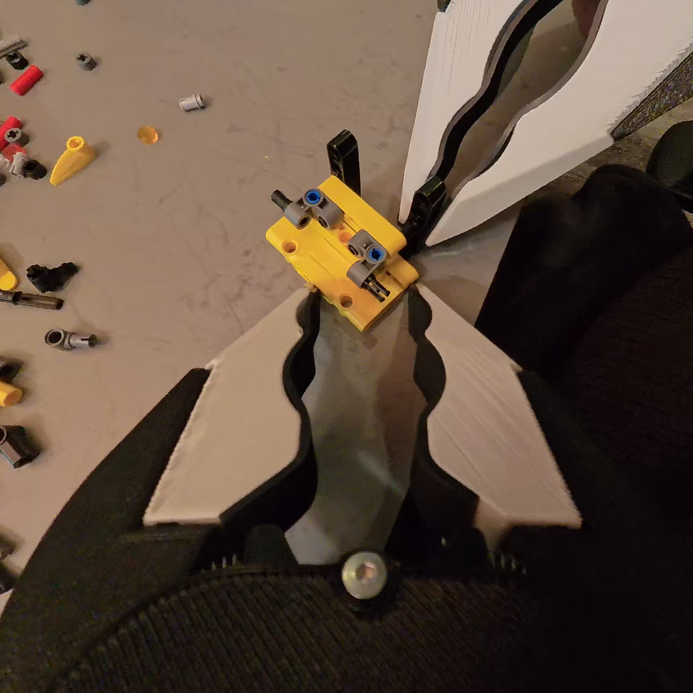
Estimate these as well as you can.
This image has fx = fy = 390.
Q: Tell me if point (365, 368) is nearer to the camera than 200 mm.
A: Yes
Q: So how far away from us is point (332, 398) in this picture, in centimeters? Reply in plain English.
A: The camera sees point (332, 398) at a depth of 14.5 cm.
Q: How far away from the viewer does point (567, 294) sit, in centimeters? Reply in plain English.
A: The range from the camera to point (567, 294) is 18.0 cm.
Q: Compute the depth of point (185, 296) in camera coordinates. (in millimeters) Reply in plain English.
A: Point (185, 296) appears at a camera distance of 159 mm.
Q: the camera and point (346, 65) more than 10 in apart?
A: No
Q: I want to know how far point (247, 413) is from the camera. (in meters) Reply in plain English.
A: Point (247, 413) sits 0.084 m from the camera.
